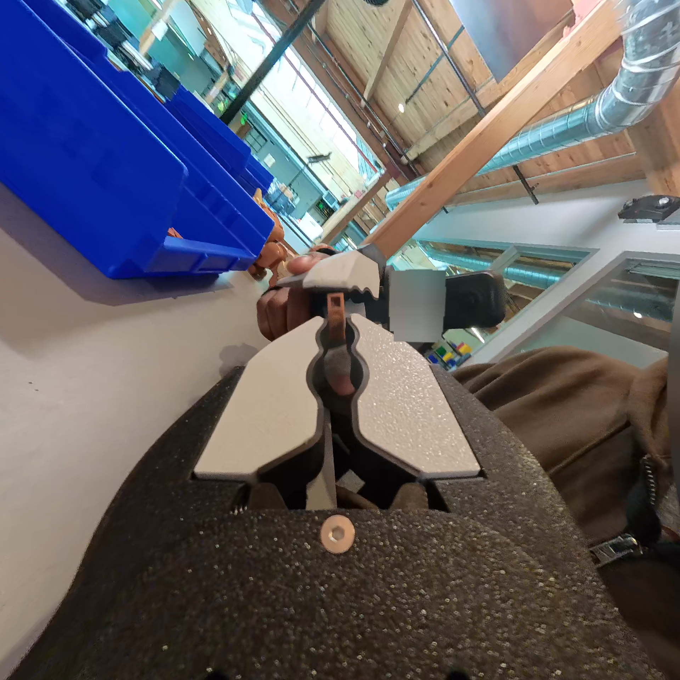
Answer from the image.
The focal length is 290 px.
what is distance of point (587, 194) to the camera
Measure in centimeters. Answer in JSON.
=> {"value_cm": 273.8}
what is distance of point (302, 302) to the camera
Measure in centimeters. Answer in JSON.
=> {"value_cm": 21.9}
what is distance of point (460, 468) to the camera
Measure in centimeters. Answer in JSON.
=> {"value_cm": 6.4}
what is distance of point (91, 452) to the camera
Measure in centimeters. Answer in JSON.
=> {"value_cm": 12.4}
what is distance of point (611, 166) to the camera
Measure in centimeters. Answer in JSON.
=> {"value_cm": 264.3}
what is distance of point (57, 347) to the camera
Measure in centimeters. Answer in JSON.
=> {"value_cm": 14.6}
